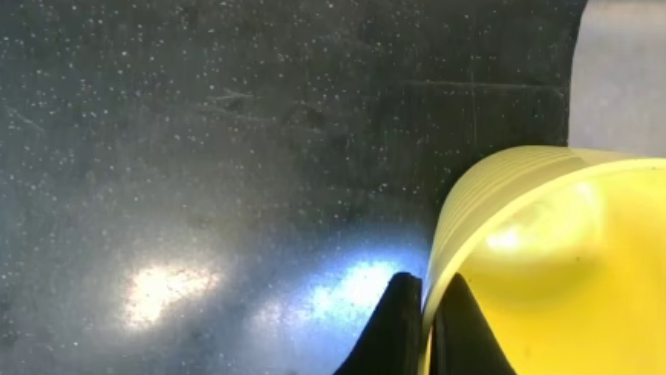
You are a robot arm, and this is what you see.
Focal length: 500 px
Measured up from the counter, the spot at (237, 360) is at 0.0 cm.
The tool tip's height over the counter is 6.7 cm.
